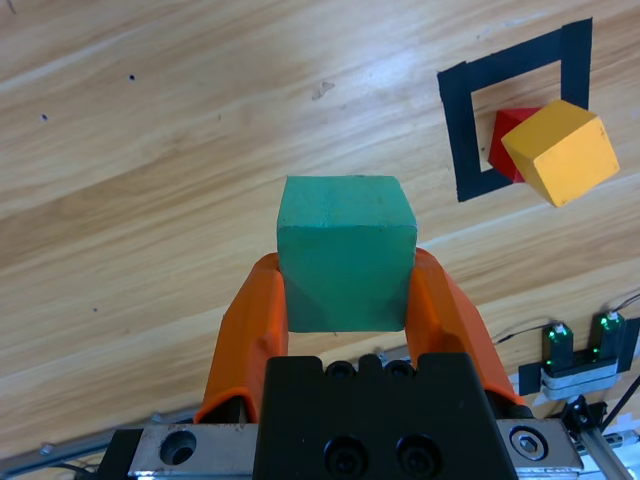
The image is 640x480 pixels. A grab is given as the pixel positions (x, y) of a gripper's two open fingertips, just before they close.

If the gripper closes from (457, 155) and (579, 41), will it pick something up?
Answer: No

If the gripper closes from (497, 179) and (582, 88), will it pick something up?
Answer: Yes

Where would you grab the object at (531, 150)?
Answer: [[491, 180], [605, 118]]

